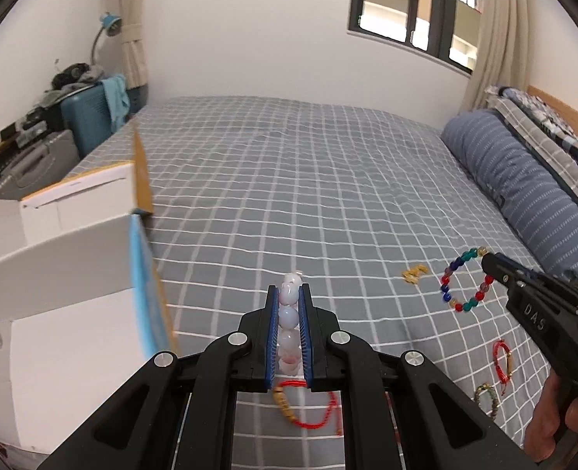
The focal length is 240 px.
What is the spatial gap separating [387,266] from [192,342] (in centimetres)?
30.9

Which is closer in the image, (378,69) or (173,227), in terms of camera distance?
(173,227)

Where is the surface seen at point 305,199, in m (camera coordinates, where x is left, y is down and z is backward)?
(-0.035, -0.074, -0.497)

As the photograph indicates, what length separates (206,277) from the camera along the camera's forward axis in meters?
0.314

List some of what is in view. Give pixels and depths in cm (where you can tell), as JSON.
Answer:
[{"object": "striped blue bolster", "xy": [522, 184]}, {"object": "grey checked bed cover", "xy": [308, 184], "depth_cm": 54.8}, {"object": "green-gold bracelet", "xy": [487, 398]}, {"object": "pale pink bead bracelet", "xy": [289, 316]}]

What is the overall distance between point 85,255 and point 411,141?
107.5 centimetres

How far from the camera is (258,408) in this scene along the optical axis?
197 millimetres

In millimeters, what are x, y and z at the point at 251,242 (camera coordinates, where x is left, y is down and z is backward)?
(59, 12, -378)

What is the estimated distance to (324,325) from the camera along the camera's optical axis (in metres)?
0.084

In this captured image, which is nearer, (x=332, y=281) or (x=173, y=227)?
(x=332, y=281)

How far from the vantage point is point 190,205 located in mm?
444

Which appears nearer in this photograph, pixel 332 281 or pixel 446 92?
pixel 332 281

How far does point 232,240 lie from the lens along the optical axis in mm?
378

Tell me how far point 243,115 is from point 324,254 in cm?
71.5

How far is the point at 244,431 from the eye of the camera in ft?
0.576

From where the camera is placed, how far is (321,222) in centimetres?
44.1

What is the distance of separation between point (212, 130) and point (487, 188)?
1.050 m

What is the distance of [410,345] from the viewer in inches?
10.15
